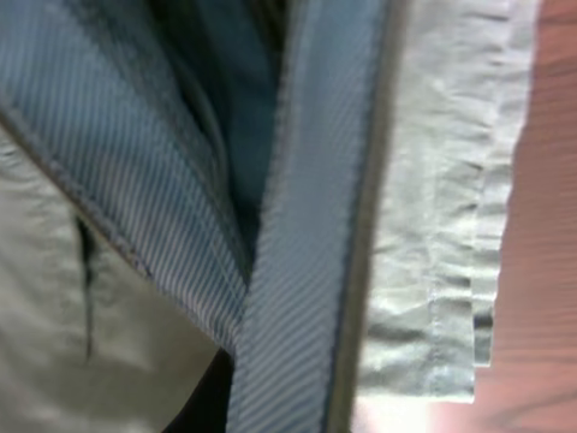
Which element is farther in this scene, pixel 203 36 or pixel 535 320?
pixel 535 320

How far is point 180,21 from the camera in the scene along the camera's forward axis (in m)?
0.158

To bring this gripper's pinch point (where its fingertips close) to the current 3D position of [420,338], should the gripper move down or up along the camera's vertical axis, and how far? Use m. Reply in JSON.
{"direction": "down", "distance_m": 0.035}

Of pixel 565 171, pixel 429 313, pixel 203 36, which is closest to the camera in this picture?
pixel 203 36

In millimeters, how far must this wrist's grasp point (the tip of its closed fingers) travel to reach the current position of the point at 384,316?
140

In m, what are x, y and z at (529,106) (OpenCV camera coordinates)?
(0.104, -0.048, 0.177)

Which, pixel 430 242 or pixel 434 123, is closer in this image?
pixel 434 123

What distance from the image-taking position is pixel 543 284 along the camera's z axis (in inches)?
8.64

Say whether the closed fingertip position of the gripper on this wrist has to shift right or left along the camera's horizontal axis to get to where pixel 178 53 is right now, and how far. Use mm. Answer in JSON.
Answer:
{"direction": "left", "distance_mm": 38}

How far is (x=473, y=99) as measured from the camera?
171mm

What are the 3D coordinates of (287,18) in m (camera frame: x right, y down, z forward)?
(0.000, -0.081, 0.159)

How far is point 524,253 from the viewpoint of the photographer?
0.695ft

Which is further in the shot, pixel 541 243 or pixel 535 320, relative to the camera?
pixel 535 320

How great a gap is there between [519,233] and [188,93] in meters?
0.176

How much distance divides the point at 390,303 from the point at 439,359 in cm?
4.9

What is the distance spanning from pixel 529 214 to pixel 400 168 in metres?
0.073

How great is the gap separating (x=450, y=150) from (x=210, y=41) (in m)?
0.115

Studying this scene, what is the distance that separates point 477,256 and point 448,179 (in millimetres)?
47

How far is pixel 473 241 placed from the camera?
20.1cm

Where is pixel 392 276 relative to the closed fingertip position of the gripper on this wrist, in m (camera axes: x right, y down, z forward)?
(0.063, -0.003, 0.114)

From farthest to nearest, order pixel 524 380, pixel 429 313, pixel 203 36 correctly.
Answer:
pixel 524 380 > pixel 429 313 > pixel 203 36

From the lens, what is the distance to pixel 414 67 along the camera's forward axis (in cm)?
16.6

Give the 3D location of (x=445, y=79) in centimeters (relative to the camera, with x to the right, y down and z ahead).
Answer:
(6.5, -5.7, 16.8)

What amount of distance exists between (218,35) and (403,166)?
9.9 cm

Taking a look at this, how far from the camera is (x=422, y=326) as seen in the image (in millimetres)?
222

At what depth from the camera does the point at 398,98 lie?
0.559 ft

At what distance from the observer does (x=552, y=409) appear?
0.853ft
